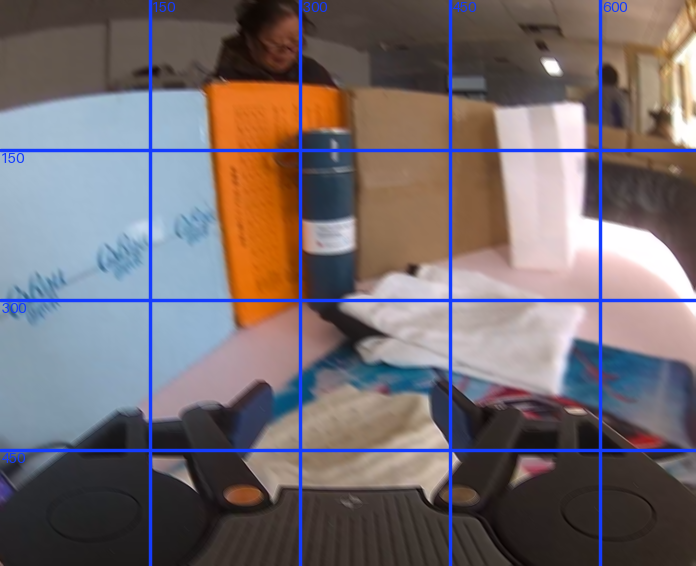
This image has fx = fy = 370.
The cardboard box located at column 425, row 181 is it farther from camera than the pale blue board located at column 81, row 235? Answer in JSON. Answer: {"result": true}
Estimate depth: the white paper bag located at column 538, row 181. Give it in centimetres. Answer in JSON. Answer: {"result_cm": 49.3}
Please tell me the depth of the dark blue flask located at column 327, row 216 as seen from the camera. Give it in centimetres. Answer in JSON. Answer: {"result_cm": 41.3}
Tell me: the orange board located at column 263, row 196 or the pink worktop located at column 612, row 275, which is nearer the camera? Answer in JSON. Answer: {"result": "orange board"}
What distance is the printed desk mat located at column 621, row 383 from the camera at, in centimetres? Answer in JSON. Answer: {"result_cm": 27.5}
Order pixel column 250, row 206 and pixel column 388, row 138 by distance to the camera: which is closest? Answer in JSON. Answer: {"result": "pixel column 250, row 206"}
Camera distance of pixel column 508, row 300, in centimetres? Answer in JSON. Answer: {"result_cm": 40.2}
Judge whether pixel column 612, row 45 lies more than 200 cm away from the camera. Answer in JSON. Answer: {"result": true}
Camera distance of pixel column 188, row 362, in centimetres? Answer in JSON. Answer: {"result_cm": 35.3}
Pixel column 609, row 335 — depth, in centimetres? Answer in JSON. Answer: {"result_cm": 35.3}
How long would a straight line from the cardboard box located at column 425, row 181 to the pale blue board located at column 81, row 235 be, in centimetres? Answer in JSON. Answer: {"result_cm": 46.9}
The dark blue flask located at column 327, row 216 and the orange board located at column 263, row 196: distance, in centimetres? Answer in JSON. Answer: {"result_cm": 7.9}
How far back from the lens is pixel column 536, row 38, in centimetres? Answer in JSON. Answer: {"result_cm": 378.1}
